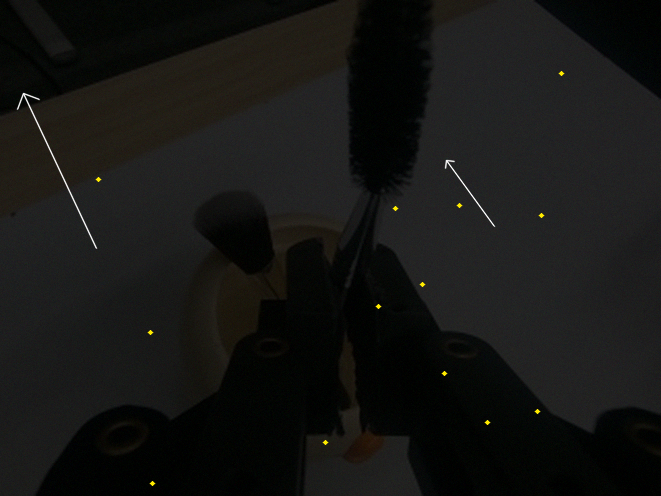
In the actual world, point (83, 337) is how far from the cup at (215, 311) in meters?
Roughly 0.120 meters.
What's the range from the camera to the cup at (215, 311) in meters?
Roughly 0.165 meters.
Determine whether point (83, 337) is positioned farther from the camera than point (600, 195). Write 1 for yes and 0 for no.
0
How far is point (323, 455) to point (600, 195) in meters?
Roughly 0.364 meters.
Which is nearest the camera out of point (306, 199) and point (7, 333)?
Point (7, 333).
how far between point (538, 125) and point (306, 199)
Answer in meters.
Roughly 0.252 meters.
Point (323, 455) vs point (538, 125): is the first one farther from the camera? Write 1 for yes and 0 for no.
0
